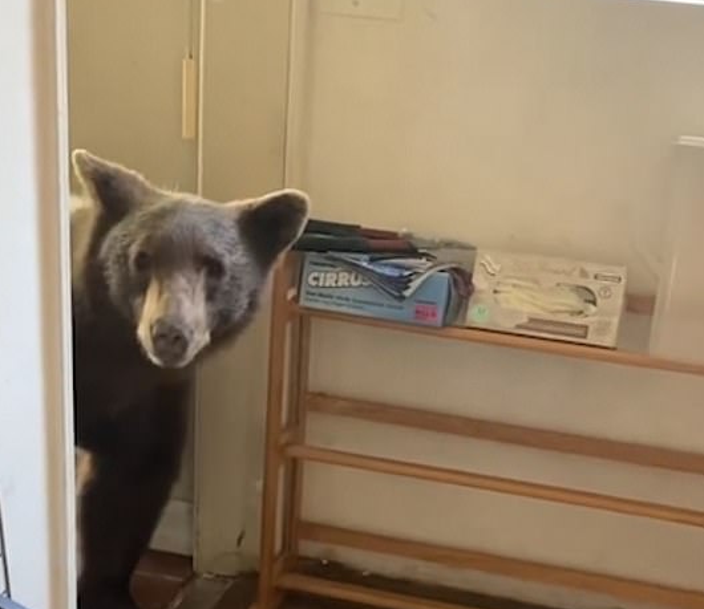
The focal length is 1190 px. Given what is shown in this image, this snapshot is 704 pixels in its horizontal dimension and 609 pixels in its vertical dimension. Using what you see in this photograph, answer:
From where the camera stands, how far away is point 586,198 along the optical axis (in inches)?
80.2

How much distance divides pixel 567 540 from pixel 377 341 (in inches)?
20.6

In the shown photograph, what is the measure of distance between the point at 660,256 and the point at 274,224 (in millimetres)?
661

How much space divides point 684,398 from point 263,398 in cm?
78

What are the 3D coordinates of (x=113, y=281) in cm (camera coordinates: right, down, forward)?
(-36, -3, 183)

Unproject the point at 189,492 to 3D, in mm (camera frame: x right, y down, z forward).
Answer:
(-326, 378, 2403)

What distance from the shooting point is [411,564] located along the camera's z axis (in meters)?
2.37

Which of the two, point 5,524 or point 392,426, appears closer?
point 5,524

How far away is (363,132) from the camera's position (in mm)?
2093

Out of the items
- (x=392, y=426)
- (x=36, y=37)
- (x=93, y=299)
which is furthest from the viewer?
(x=392, y=426)

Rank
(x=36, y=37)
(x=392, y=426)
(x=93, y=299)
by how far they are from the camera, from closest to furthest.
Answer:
(x=36, y=37)
(x=93, y=299)
(x=392, y=426)

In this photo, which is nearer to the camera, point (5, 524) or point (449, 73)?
point (5, 524)

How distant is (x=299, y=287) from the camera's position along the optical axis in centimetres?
202

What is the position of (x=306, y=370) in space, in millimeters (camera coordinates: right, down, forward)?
(-86, 124, 2238)

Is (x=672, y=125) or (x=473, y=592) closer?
(x=672, y=125)

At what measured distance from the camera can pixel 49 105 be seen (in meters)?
1.23

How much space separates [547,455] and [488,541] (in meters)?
0.22

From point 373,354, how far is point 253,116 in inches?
19.4

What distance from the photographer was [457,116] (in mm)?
2042

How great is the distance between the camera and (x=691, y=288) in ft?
6.28

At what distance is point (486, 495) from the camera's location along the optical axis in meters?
2.26

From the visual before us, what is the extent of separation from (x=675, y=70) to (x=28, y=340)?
1173 millimetres

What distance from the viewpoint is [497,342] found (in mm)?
1948
